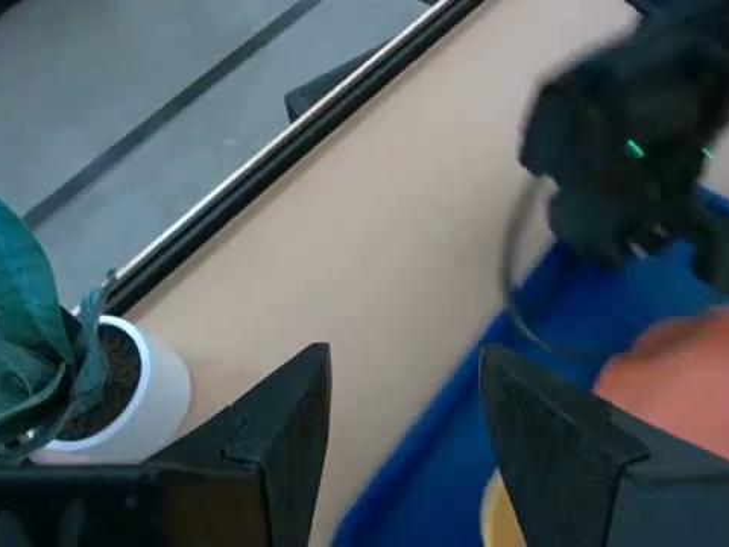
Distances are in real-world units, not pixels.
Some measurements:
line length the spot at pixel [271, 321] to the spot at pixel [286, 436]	42.8 cm
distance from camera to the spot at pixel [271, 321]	48.7 cm
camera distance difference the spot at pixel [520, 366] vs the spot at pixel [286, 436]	2.4 cm
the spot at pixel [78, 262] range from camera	149.4 cm
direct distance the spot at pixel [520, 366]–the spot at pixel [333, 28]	201.4 cm
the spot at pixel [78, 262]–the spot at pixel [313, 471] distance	165.6 cm
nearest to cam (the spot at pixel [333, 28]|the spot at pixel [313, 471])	the spot at pixel [313, 471]
